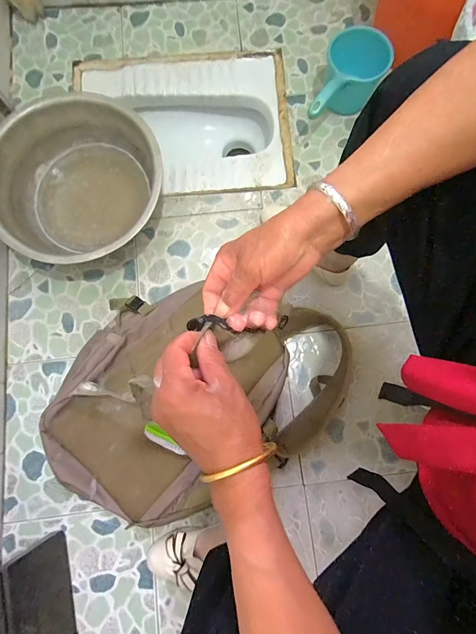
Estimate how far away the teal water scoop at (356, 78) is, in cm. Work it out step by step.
Edge pixels: (370, 26), (340, 115)
Physical span ≈ 21.1 cm
Span in pixels = sqrt((370 - 340)^2 + (115 - 26)^2) = 94 px
Focal length ≈ 320 px
Depth = focal length * physical span / span in pixels = 320 * 21.1 / 94 = 71.8 cm
